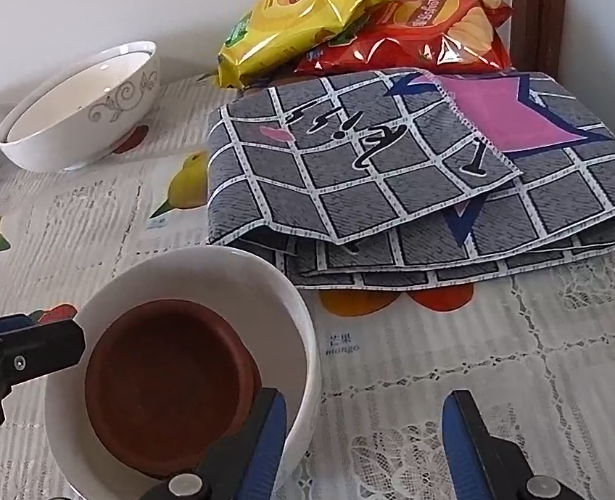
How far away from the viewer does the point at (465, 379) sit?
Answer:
193 mm.
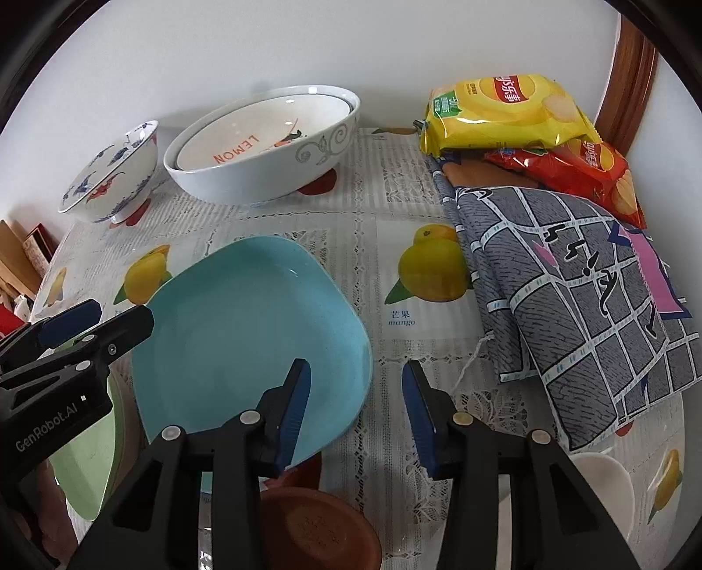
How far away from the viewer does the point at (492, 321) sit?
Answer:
145 mm.
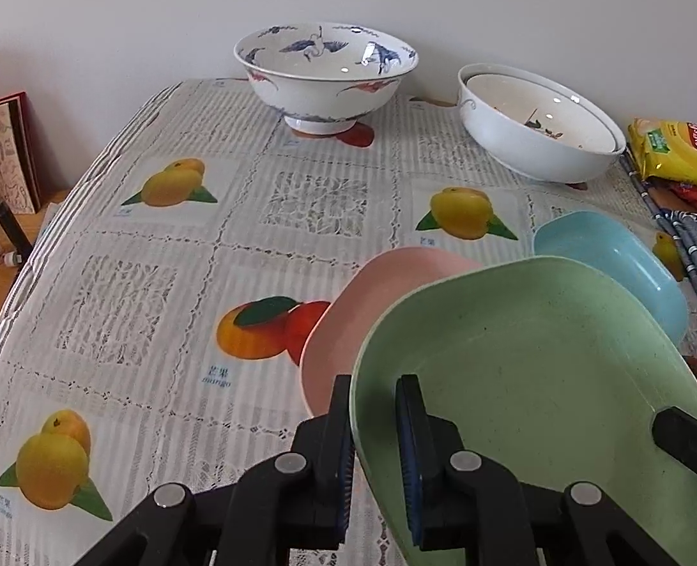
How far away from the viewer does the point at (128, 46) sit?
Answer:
407 mm.
